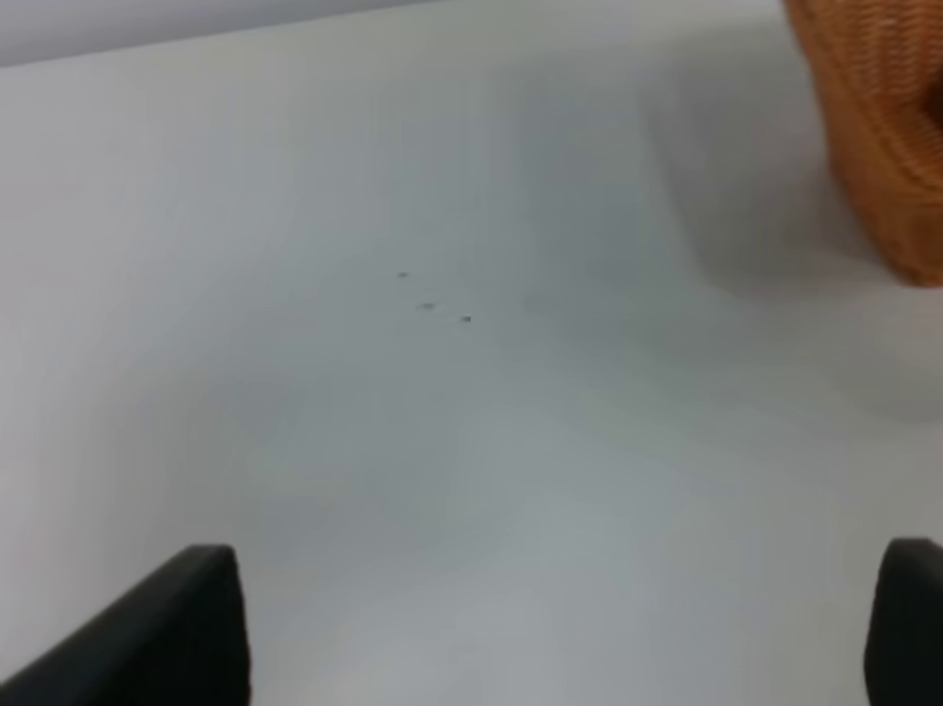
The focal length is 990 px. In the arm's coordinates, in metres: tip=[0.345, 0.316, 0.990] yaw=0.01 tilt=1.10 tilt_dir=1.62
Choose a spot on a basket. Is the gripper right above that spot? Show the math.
Basket: at (891, 154)
Spot straight below the gripper: below the picture
Error right in the picture ≈ 0.138 m
Error up in the picture ≈ 0.280 m
Picture right, in the arm's axes = (cos(yaw), sin(yaw)) = (cos(0.01), sin(0.01)) = (1.000, 0.010)
Picture up, in the arm's axes = (-sin(yaw), cos(yaw)) = (-0.010, 1.000)
Move = error right × picture right + error up × picture up = 0.138 × (1.000, 0.010) + 0.280 × (-0.010, 1.000) = (0.135, 0.281) m
New position = tip + move = (0.345, 0.316) + (0.135, 0.281) = (0.480, 0.597) m
Distance to move = √(0.135² + 0.281²) = 0.312 m
Lined up (within 0.02 m)? 0.312 ≥ 0.02, so no
